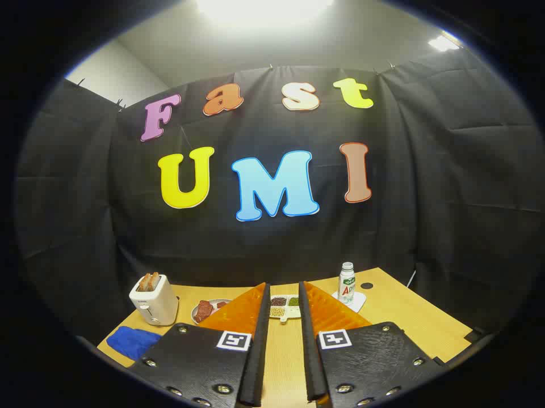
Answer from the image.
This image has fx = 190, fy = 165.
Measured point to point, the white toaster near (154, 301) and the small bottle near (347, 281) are 69.1 cm apart.
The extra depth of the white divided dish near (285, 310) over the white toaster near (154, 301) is 14.6 cm.
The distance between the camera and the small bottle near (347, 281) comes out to 57.7 cm.
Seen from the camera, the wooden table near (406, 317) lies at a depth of 40.0 cm.
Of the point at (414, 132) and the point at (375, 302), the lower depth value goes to the point at (375, 302).
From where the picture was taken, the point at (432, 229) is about 71.8 cm away.
